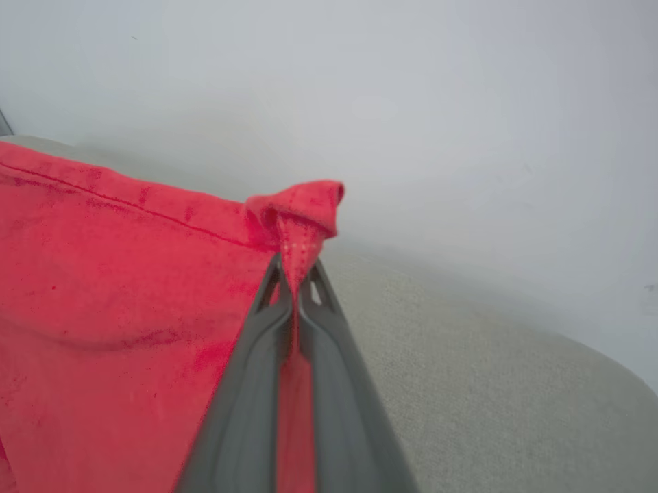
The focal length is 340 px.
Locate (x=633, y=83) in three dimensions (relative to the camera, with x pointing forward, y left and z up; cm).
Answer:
(35.8, -31.1, 16.7)

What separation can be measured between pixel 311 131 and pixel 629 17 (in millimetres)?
369

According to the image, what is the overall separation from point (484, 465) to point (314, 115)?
1.510 feet

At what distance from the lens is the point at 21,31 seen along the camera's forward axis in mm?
592

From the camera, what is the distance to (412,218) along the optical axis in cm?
55.1

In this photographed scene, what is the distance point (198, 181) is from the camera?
669 millimetres

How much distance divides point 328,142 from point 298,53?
0.131 meters

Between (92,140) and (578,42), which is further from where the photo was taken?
(92,140)

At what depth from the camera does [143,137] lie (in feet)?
2.136

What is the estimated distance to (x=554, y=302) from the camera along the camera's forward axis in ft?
1.825

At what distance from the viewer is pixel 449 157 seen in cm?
47.2

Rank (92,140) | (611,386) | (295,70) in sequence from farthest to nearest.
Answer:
1. (92,140)
2. (295,70)
3. (611,386)

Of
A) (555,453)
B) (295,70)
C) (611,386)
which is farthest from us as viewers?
(295,70)

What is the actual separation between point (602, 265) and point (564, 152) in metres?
0.181

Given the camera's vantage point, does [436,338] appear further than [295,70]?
No

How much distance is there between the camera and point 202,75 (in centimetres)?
51.7

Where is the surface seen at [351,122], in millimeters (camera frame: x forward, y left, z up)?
(485, -31, 180)

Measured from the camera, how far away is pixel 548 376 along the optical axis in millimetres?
378

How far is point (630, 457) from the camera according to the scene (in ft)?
1.081

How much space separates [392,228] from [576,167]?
251mm

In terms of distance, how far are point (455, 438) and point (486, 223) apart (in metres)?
0.312

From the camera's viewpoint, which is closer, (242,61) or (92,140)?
(242,61)

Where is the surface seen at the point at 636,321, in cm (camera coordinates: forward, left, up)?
(52.4, -44.9, -11.0)
